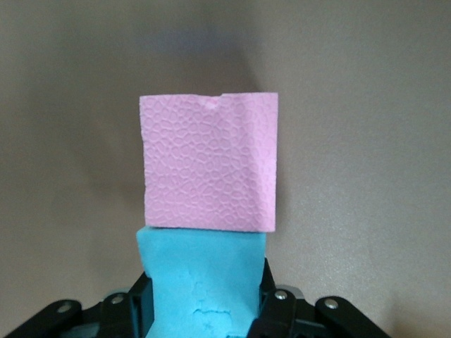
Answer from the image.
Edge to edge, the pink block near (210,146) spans 5.7cm.
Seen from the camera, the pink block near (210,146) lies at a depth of 11.6cm.
